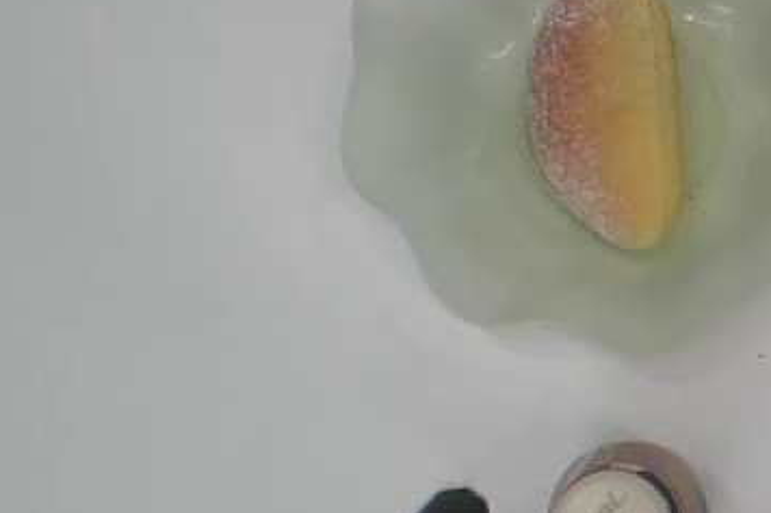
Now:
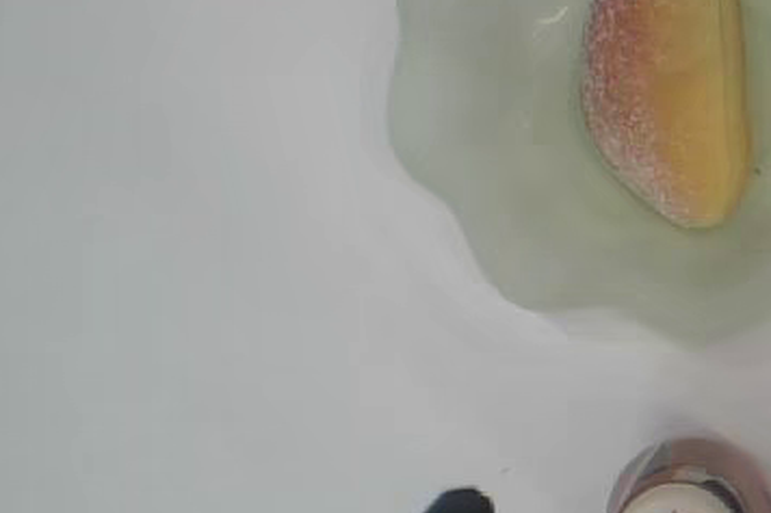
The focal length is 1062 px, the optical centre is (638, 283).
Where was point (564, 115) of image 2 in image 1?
[510, 144]
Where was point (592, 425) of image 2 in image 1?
[535, 437]
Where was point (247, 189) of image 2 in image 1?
[203, 213]
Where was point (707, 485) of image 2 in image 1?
[641, 474]
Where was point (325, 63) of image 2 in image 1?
[281, 94]
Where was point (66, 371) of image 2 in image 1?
[18, 389]
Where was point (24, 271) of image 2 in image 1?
out of view
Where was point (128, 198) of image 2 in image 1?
[84, 221]
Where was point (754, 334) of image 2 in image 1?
[689, 350]
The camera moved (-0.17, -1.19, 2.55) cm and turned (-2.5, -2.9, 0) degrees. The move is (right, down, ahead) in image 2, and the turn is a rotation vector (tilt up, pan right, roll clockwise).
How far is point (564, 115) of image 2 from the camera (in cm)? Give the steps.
In image 1: (510, 144)
Lens distortion: small
Without the rotation = (510, 144) rotated by (2.5, 2.9, 0) degrees = (564, 97)
Disparity in y = 97 - 115 = -18 px
Pixels from centre = 97 - 283 = -186 px
Depth = (focal length * move down - pixels from centre * move ahead) / disparity = (1062 * (-1.19) - (-186) * 2.55) / (-18) = (-1263.78 - (-474.3)) / (-18) = -789.48 / (-18) = 43.9 cm
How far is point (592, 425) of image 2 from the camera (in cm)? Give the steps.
In image 1: (535, 437)
Lens distortion: small
Without the rotation = (535, 437) rotated by (2.5, 2.9, 0) degrees = (589, 389)
Disparity in y = 389 - 425 = -36 px
Pixels from centre = 389 - 283 = 106 px
Depth = (focal length * move down - pixels from centre * move ahead) / disparity = (1062 * (-1.19) - 106 * 2.55) / (-36) = (-1263.78 - 270.3) / (-36) = -1534.08 / (-36) = 42.6 cm
